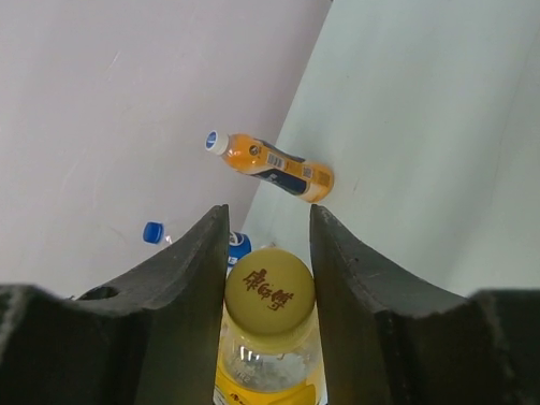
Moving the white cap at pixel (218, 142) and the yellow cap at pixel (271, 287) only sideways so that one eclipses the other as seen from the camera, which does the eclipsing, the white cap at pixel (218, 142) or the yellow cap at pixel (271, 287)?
The yellow cap
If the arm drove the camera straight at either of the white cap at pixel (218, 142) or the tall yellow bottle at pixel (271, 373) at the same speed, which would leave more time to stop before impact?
The white cap
